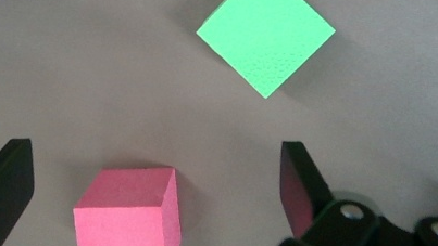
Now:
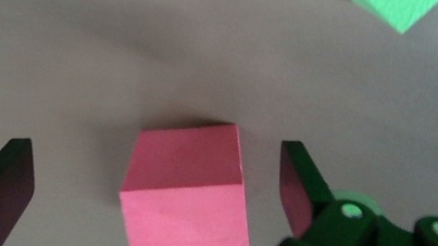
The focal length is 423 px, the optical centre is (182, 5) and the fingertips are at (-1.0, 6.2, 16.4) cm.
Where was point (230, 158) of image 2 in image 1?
[157, 189]
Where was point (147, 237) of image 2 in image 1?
out of view
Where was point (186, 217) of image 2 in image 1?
[120, 231]
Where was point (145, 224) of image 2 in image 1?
[90, 236]
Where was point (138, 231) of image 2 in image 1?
[85, 241]
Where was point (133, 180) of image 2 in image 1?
[85, 201]
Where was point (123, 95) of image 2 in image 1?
[89, 141]
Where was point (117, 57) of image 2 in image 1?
[86, 111]
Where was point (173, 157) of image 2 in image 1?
[118, 187]
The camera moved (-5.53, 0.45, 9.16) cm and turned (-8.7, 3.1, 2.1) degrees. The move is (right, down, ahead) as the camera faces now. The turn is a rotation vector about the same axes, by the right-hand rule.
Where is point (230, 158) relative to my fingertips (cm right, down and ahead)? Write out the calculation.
Same point in image 1: (157, 189)
Lens distortion: small
Corrected for the turn = (157, 189) rotated by (8.7, -3.1, -2.1) degrees = (141, 119)
Disparity in x = 141 - 230 = -89 px
Pixels from centre = 141 - 182 = -41 px
Depth = (focal length * move right - pixels from centre * move ahead) / disparity = (423 * (-5.53) - (-41) * 9.16) / (-89) = (-2339.19 - (-375.56)) / (-89) = -1963.63 / (-89) = 22.1 cm
Right of the camera = (x - centre x) * depth / focal length = (230 - 182) * 22.1 / 423 = 2.5 cm
Down from the camera = (y - centre y) * depth / focal length = (158 - 5) * 22.1 / 423 = 8.0 cm
Offset = (right, down, depth) - fingertips = (2.5, 8.0, 22.1) - (-1.0, 6.2, 16.4) = (3.5, 1.8, 5.7) cm
Would closing now pinch that exact spot? no
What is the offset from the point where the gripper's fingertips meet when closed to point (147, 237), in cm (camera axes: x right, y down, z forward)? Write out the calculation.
Same point in image 1: out of view, so can't triangulate
Depth by eye ~ 21.4 cm
Right of the camera ~ -1.8 cm
Down from the camera ~ 11.9 cm
Offset = (right, down, depth) - fingertips = (-1.8, 11.9, 21.4) - (-1.0, 6.2, 16.4) = (-0.8, 5.7, 5.0) cm
Would closing now pinch that exact spot? no
